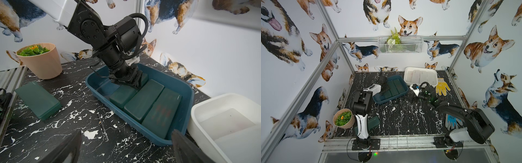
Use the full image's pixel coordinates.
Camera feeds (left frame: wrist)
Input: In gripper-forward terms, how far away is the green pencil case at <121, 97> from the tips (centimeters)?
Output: Approximately 20.0 centimetres.
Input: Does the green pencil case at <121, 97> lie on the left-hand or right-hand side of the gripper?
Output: Left.
